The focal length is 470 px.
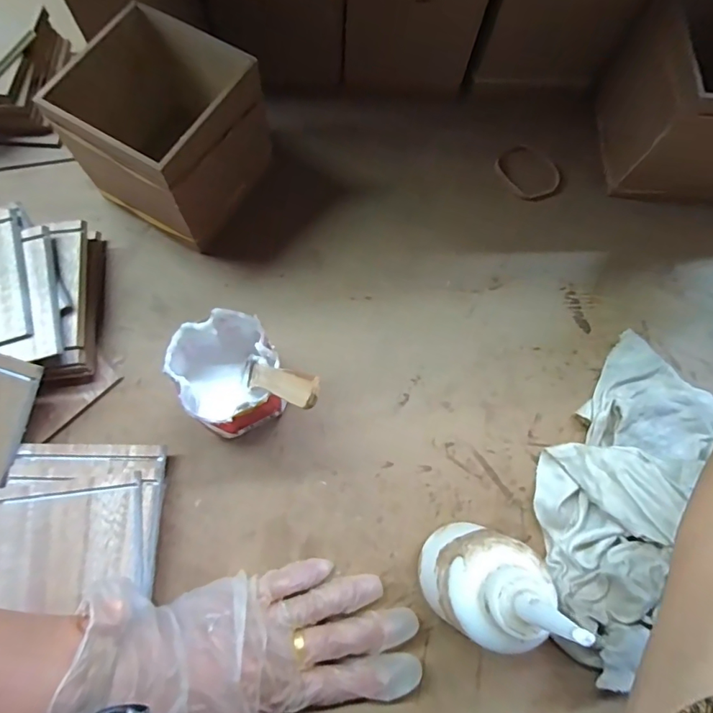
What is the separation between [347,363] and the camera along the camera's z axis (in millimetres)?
373

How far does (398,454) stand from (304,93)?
1.194ft

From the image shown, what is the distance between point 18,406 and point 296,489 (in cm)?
20.4

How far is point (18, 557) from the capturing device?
0.958ft

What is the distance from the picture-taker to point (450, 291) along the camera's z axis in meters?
0.40

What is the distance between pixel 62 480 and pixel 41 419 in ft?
0.19

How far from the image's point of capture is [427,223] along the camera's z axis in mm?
409

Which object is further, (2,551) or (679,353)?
(679,353)

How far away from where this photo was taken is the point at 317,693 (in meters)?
0.29

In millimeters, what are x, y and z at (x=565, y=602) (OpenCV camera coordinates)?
(130, 154, 308)

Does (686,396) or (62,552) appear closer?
(62,552)

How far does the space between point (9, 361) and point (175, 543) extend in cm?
17.4

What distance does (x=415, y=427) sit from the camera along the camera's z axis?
362 millimetres

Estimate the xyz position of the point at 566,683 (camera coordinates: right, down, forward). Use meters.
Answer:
(0.133, 0.209, 0.315)

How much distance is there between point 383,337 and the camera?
15.10 inches

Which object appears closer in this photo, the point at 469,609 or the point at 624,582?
the point at 469,609

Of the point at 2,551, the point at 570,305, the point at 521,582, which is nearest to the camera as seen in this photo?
the point at 521,582

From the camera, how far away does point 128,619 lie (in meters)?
0.25

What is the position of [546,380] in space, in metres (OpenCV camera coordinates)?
(0.146, 0.018, 0.378)

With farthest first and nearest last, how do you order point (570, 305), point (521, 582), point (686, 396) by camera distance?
point (570, 305)
point (686, 396)
point (521, 582)

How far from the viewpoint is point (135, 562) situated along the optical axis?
0.980 feet

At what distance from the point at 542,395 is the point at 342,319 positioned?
16.7 cm

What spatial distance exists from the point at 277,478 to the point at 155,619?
0.12 meters
